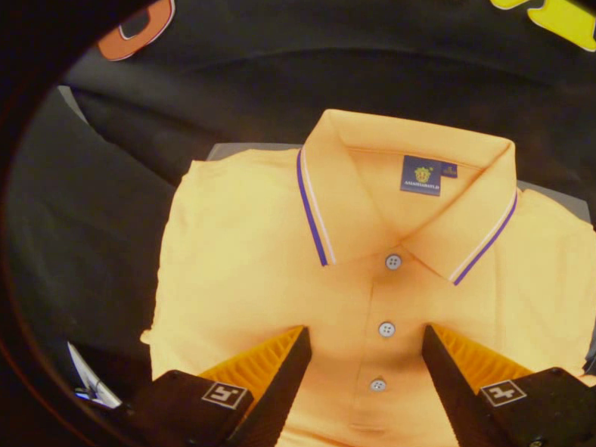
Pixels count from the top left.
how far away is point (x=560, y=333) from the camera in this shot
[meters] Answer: 0.073 meters or so.
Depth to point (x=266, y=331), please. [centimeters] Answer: 13.0 centimeters, roughly.
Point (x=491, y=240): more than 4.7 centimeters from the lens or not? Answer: yes
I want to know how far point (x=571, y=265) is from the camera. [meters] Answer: Somewhere near 0.088 meters.
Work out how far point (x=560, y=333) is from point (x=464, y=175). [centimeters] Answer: Roughly 15.7 centimeters.
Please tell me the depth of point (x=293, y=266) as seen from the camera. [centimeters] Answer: Maybe 14.2 centimeters.
